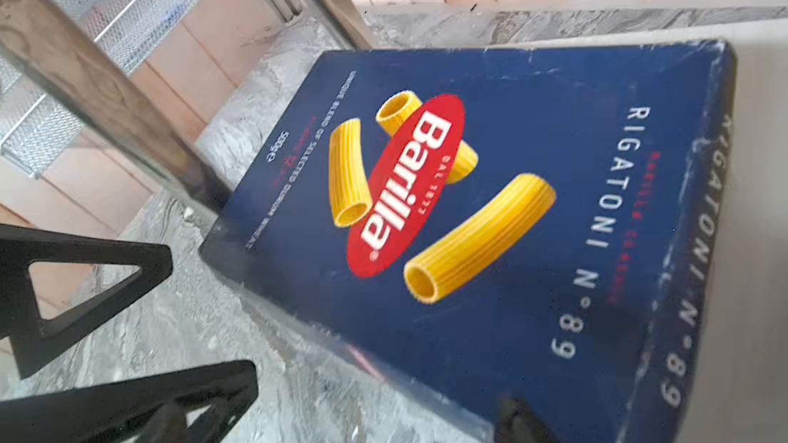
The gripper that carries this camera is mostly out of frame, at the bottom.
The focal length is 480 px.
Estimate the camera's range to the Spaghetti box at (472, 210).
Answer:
approximately 7.1 inches
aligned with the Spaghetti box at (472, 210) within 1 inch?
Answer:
no
